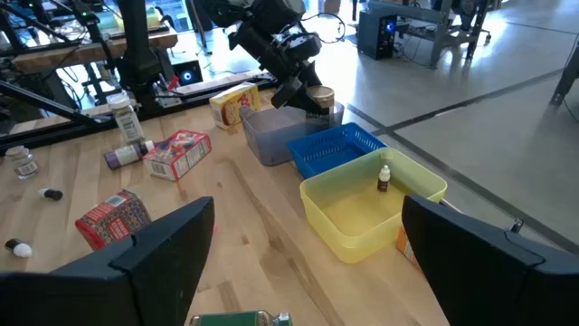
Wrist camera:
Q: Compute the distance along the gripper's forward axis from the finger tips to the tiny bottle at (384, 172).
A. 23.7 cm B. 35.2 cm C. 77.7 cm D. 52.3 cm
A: B
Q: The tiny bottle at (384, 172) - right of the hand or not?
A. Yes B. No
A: A
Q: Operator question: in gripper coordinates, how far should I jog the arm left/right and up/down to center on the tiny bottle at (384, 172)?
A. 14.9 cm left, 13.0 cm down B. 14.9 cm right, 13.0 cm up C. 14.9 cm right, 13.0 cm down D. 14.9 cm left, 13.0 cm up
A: C
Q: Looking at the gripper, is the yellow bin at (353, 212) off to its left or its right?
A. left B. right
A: B
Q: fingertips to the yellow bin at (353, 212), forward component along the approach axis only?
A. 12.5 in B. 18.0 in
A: A
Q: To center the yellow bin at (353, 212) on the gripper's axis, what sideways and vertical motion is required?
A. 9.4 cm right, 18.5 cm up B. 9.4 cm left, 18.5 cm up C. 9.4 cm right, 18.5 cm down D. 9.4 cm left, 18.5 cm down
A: C
